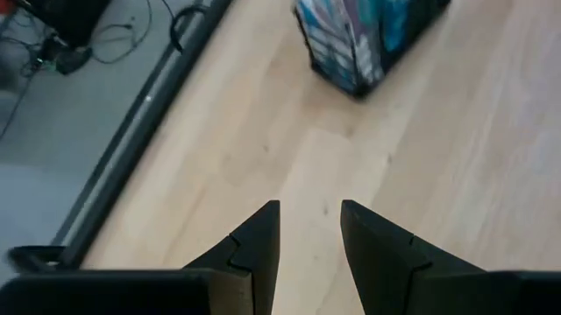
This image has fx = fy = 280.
closest to lens, the surface at (x=139, y=192) or the surface at (x=309, y=236):
the surface at (x=309, y=236)
distance from camera to the surface at (x=182, y=178):
37 cm
line length the surface at (x=309, y=236) to the surface at (x=541, y=179):
21 cm
